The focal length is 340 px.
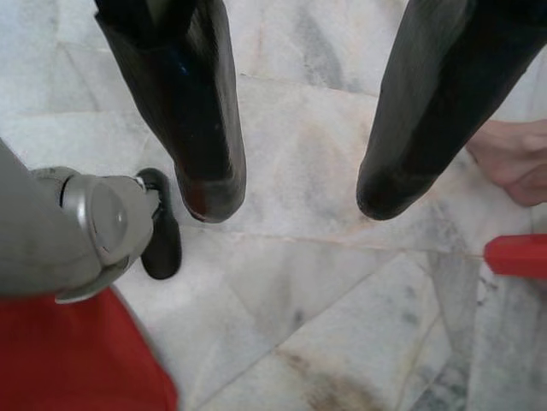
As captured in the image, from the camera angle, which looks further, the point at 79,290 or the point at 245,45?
the point at 245,45

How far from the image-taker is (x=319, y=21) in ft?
2.322

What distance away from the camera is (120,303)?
560 mm

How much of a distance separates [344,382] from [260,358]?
0.538ft

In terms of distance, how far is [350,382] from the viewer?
0.623 m

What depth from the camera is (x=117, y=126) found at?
608 millimetres

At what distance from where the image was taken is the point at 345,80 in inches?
27.48

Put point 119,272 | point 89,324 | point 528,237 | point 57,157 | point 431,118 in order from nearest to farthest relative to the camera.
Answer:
point 431,118
point 119,272
point 89,324
point 57,157
point 528,237

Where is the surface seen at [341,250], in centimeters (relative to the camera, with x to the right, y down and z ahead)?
(12.7, 8.1, 65.2)

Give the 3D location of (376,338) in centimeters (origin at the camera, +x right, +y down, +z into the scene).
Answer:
(19.3, 24.8, 64.3)

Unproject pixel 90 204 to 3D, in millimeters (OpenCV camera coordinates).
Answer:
(-138, -3, 252)

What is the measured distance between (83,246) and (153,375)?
37.3 cm

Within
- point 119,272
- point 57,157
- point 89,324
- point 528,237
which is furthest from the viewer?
point 528,237

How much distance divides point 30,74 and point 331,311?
693 mm

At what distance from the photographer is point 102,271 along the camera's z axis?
0.907ft

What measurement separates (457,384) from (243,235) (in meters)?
0.515

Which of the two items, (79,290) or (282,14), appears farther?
(282,14)

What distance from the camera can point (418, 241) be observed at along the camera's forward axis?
68.7 cm

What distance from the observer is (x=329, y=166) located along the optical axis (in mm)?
667

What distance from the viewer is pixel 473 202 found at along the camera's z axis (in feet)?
2.399

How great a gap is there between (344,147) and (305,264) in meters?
0.243

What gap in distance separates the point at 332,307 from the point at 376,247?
0.481ft

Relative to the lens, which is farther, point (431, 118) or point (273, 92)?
point (273, 92)
